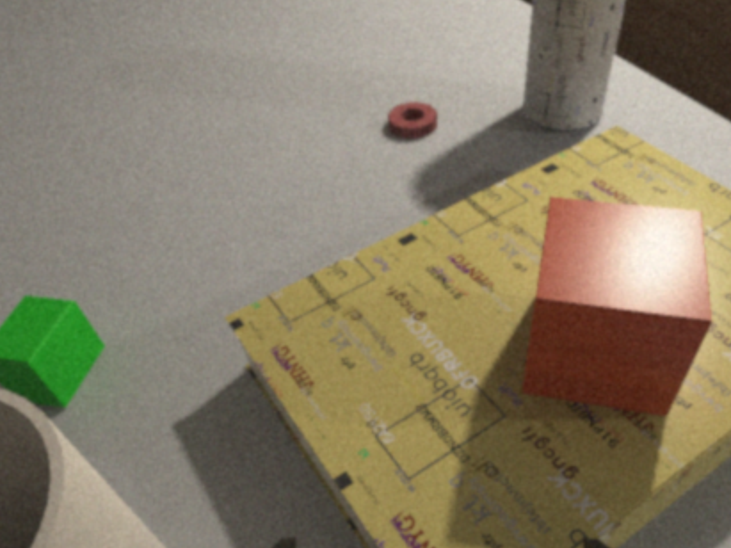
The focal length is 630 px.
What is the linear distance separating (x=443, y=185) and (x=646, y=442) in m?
0.214

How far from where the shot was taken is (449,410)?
0.752 feet

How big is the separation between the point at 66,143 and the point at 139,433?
264mm

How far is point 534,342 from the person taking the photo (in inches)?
8.20

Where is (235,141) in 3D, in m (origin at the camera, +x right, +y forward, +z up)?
(-0.087, 0.443, 0.088)

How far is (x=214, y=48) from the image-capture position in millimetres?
547

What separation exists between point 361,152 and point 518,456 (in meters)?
0.258

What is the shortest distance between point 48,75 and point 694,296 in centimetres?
52.4

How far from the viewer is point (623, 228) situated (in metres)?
0.213

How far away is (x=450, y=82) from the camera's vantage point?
47.3 cm

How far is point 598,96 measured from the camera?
398 mm

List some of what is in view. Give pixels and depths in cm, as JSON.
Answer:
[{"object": "can", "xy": [577, 11], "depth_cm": 35.8}, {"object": "book", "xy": [506, 459], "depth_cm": 21.2}, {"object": "block", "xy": [618, 305], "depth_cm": 18.9}, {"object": "gear", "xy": [408, 127], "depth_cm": 42.0}]

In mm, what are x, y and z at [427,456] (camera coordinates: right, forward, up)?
(22, 216, -65)

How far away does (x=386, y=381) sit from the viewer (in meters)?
0.242

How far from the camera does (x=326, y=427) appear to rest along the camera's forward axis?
230 mm
